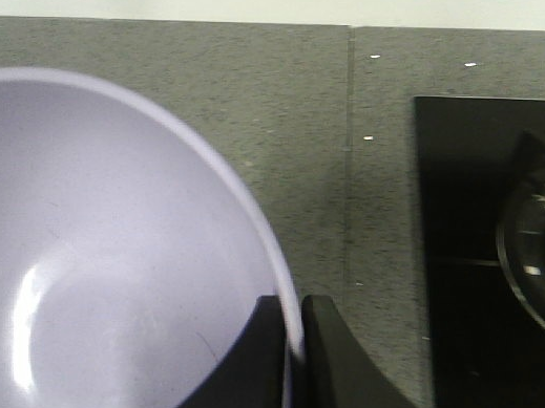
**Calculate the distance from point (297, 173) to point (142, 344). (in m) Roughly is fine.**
~0.32 m

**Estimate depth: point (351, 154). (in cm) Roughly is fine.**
47 cm or so.

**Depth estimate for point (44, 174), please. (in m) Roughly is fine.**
Close to 0.15 m.

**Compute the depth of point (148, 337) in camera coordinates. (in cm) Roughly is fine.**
That's 16 cm.

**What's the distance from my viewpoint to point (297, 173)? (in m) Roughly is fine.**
That's 0.47 m.

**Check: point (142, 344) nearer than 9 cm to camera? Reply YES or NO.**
NO

